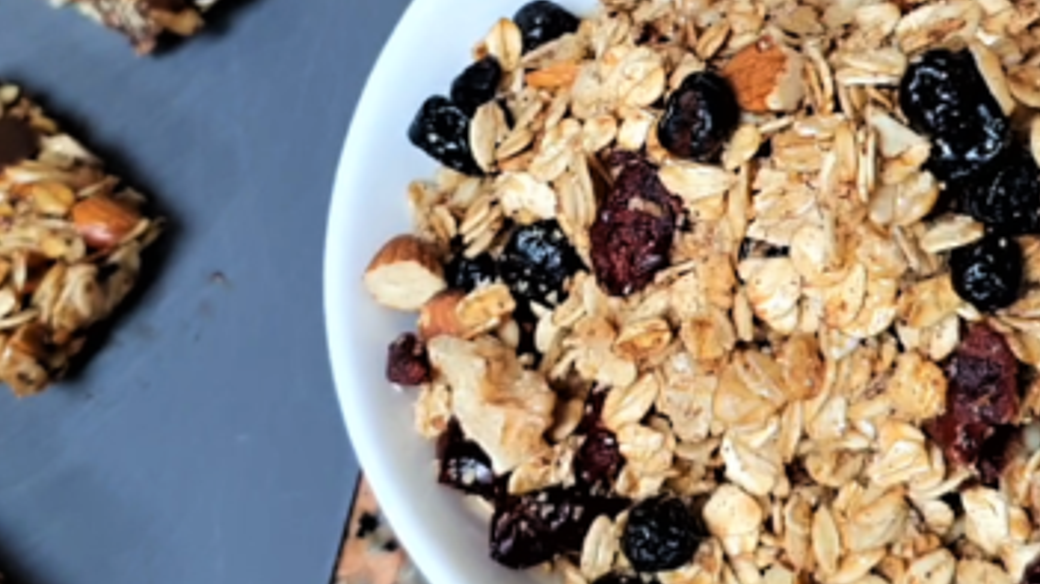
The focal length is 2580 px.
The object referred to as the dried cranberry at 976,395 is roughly 0.6 inches long.
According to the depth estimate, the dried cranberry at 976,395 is 11.0 inches from the camera.
